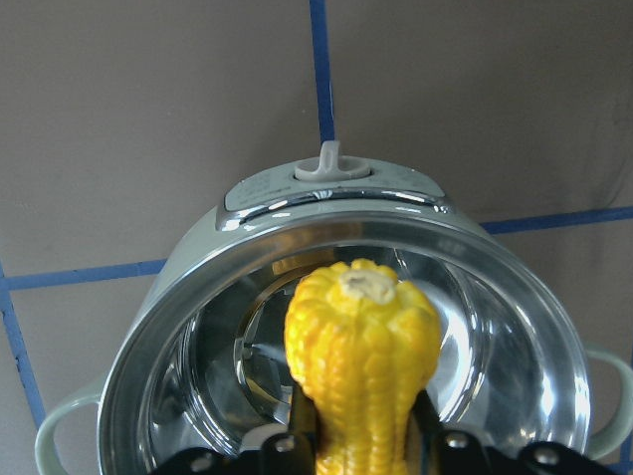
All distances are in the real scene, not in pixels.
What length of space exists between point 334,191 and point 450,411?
187 millimetres

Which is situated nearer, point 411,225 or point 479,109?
point 411,225

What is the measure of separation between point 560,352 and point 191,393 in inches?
7.89

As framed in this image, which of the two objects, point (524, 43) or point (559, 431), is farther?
point (524, 43)

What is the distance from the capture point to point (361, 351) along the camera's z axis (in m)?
0.13

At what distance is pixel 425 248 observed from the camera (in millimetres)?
201

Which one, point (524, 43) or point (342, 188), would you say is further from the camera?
point (524, 43)

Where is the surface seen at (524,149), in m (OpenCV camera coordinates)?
(0.147, -0.062, 0.324)

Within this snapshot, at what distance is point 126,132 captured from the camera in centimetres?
30.3

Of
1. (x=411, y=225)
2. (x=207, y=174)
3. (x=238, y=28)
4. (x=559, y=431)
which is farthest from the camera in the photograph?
(x=207, y=174)

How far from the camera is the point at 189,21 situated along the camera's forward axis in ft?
0.94

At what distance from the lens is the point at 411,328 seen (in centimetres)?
13.3

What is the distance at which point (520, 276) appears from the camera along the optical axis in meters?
0.20

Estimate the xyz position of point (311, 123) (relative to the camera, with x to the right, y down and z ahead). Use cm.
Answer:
(-0.4, -7.6, 30.9)

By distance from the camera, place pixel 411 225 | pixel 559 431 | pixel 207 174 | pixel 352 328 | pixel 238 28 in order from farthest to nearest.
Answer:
pixel 207 174
pixel 238 28
pixel 559 431
pixel 411 225
pixel 352 328

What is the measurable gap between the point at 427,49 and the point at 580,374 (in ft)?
0.70

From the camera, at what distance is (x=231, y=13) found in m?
0.29

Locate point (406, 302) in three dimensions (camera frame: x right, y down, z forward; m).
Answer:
(0.027, 0.020, 0.139)

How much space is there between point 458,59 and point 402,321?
232mm

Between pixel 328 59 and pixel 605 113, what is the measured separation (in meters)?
0.20

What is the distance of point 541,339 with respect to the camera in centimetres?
22.1

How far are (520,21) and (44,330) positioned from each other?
39.5 cm

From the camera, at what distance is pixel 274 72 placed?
299 mm
